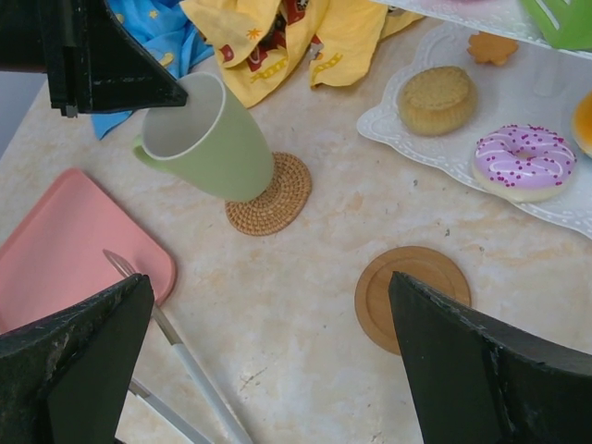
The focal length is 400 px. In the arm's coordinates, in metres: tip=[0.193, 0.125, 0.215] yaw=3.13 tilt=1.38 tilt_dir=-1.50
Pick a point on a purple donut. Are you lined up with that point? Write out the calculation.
Purple donut: pixel (525, 160)
Spot straight below the gripper: (381, 364)
Offset right in the picture ~ 0.130 m
Offset up in the picture ~ 0.122 m
Picture right, in the arm's axes = (cos(yaw), sin(yaw)) = (cos(3.13), sin(3.13)) = (-1.000, 0.012)
Picture up, in the arm's axes = (-sin(yaw), cos(yaw)) = (-0.012, -1.000)
Move = offset right * picture right + offset up * picture up = 0.130 * (-1.000, 0.012) + 0.122 * (-0.012, -1.000) = (-0.131, -0.120) m
Goal = tip + move = (0.193, 0.125) + (-0.131, -0.120) = (0.062, 0.005) m
Length of the move = sqrt((-0.131)**2 + (-0.120)**2) = 0.178 m
Lined up (within 0.02 m)? 0.178 >= 0.02, so no
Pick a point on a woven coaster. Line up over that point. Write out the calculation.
Woven coaster: pixel (272, 203)
Spot straight below the gripper: (381, 364)
Offset right in the picture ~ -0.091 m
Offset up in the picture ~ 0.165 m
Picture right, in the arm's axes = (cos(yaw), sin(yaw)) = (cos(3.13), sin(3.13)) = (-1.000, 0.012)
Picture up, in the arm's axes = (-sin(yaw), cos(yaw)) = (-0.012, -1.000)
Move = offset right * picture right + offset up * picture up = -0.091 * (-1.000, 0.012) + 0.165 * (-0.012, -1.000) = (0.089, -0.166) m
Goal = tip + move = (0.193, 0.125) + (0.089, -0.166) = (0.282, -0.041) m
Length of the move = sqrt(0.089**2 + (-0.166)**2) = 0.188 m
Already lined up (within 0.02 m)? 0.188 >= 0.02, so no
